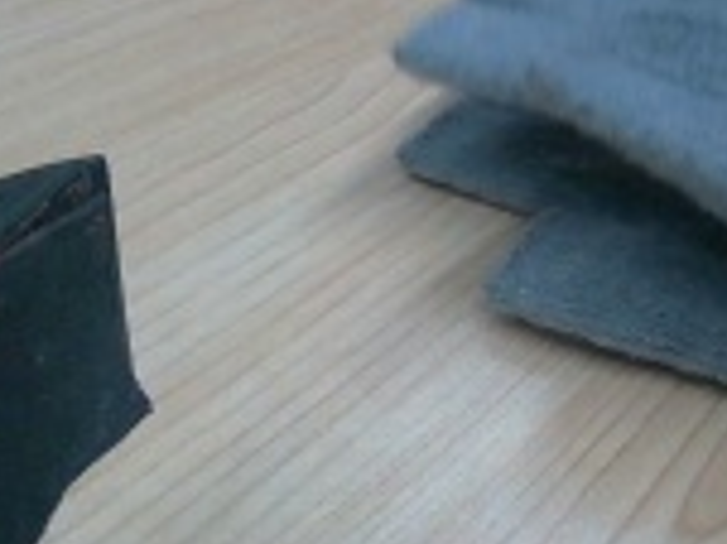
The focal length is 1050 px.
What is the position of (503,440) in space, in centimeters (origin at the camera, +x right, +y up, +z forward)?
(2.2, -2.6, 16.3)

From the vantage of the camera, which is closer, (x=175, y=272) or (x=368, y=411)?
(x=368, y=411)

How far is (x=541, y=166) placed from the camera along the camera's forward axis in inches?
7.97

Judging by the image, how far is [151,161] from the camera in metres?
0.230

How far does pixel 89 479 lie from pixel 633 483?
0.268 feet

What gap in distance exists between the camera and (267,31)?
26.7cm

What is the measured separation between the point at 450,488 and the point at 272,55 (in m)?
0.137

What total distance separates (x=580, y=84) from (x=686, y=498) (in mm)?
68

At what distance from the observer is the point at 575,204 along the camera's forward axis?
0.192 meters

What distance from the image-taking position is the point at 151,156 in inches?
9.11

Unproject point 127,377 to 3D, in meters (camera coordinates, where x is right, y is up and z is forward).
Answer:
(-0.020, -0.009, 0.098)

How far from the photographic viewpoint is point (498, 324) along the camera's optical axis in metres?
0.181

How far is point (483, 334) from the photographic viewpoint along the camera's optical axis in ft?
0.592

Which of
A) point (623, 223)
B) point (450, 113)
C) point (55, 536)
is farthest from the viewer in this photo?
point (450, 113)

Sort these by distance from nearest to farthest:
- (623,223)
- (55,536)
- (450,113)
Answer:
(55,536) → (623,223) → (450,113)

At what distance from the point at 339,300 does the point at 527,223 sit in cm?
3.9

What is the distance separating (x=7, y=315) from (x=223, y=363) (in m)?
0.104

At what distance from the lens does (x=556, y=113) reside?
17.2 cm

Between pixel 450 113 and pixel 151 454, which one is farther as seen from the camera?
pixel 450 113

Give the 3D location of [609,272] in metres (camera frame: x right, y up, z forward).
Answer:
(0.043, 0.000, 0.177)

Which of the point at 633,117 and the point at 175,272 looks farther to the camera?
the point at 175,272

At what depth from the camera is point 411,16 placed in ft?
0.872

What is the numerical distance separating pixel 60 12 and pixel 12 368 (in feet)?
0.746
